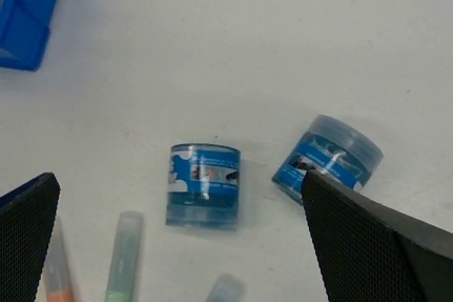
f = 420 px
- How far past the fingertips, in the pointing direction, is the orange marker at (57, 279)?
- About 6.0 cm.
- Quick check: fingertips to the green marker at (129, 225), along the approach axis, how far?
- About 10.1 cm.
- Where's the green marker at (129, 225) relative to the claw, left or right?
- Left.
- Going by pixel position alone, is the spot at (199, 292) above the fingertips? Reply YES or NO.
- NO.
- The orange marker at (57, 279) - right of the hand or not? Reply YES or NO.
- NO.
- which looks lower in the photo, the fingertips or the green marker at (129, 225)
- The green marker at (129, 225).
